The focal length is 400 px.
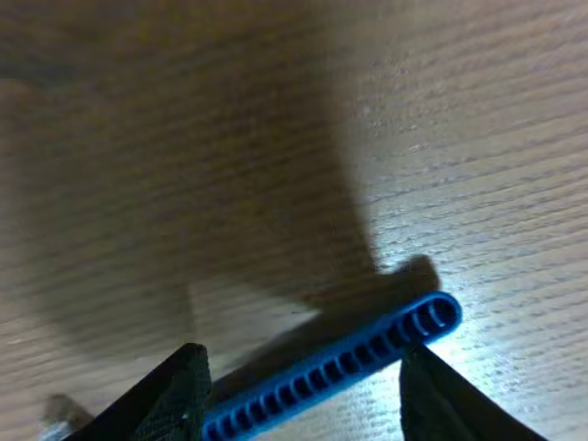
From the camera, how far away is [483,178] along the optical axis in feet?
0.317

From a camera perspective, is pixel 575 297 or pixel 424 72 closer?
pixel 424 72

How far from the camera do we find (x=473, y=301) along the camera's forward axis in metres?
0.106

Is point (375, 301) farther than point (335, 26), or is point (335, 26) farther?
point (375, 301)

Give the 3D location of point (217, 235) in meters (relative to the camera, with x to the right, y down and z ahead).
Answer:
(-0.018, 0.004, 0.096)

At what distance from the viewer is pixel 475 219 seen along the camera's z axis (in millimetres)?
99

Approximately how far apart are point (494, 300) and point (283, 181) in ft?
0.216

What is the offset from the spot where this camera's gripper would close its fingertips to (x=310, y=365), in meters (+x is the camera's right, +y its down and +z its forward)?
(0.005, 0.003, 0.006)

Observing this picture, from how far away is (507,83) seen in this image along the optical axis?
3.55 inches

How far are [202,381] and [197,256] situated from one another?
0.096 ft

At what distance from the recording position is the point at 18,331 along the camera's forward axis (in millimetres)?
100

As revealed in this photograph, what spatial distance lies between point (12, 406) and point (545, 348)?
150 millimetres

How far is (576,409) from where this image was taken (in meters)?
0.121

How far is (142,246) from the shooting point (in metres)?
0.096

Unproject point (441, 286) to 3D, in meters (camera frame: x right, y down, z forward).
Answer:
(0.039, 0.017, 0.104)

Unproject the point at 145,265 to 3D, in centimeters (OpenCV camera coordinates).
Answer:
(-3.6, 1.1, 9.7)

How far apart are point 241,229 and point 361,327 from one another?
0.041 metres

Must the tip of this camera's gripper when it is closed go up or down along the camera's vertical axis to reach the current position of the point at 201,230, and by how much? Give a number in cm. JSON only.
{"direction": "up", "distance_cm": 3.2}

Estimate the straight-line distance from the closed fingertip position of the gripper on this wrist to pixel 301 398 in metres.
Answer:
0.013

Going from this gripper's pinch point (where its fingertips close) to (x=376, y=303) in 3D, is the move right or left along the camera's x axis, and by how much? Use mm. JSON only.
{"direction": "right", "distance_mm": 23}

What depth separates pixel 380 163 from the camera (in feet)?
0.307

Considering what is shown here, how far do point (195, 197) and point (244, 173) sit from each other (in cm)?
1.3

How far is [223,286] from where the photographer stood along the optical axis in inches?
3.95

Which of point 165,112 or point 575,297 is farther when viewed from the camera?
point 575,297

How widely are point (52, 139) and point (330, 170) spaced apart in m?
0.062
